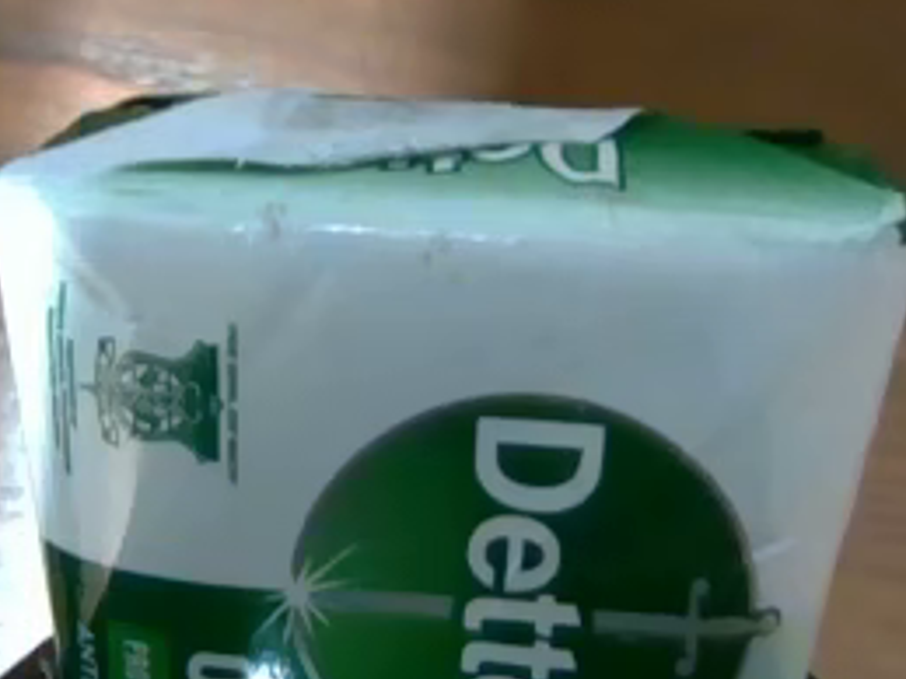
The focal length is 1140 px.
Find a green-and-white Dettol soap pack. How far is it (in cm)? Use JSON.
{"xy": [453, 348], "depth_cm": 6.2}
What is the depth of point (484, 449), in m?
0.064
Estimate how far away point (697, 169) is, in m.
0.065
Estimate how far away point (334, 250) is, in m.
0.061
